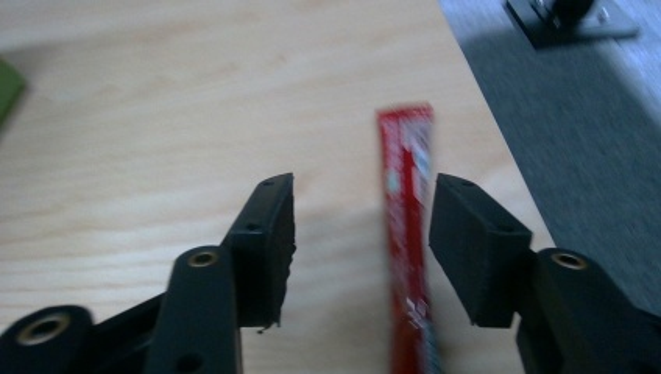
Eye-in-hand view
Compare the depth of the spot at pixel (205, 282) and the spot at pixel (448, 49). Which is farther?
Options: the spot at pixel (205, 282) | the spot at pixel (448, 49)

the spot at pixel (448, 49)

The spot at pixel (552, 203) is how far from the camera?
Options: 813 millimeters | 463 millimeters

813 millimeters

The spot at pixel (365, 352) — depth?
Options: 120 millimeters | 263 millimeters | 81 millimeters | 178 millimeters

120 millimeters

